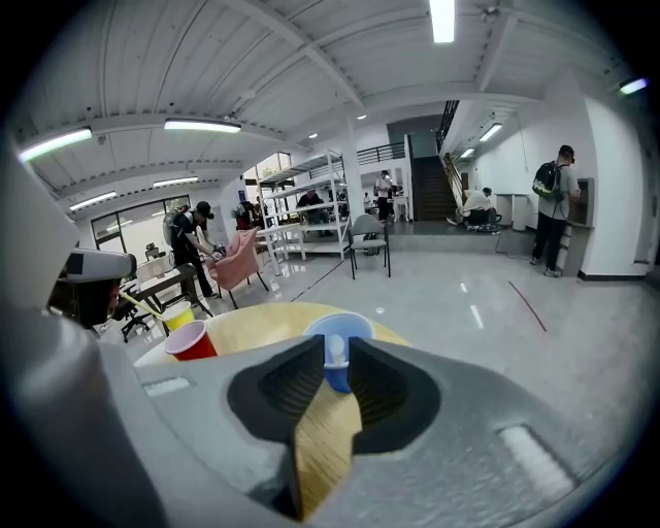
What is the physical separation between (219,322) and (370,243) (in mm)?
1972

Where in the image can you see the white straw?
(334, 349)

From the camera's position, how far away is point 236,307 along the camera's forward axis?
1.780m

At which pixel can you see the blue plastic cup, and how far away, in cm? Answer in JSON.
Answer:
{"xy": [357, 326], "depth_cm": 16.8}

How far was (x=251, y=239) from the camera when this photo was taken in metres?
1.945

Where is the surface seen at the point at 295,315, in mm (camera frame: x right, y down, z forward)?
(-84, 123, 334)

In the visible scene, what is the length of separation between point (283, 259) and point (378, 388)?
3815mm

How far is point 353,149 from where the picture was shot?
104.05 inches

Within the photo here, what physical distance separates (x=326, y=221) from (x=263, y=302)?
269.8 centimetres

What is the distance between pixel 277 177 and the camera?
135.40 inches

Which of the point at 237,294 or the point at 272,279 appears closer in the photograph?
the point at 237,294

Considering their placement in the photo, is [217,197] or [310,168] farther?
[217,197]

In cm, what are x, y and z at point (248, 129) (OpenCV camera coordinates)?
(-172.5, -265.5, 238.4)

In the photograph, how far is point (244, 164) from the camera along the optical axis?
166.51 inches

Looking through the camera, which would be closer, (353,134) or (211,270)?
(211,270)

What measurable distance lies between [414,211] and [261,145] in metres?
4.811

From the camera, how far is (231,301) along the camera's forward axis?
199.0 cm

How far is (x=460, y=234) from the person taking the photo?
2412mm

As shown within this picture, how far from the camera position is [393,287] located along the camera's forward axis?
1796mm
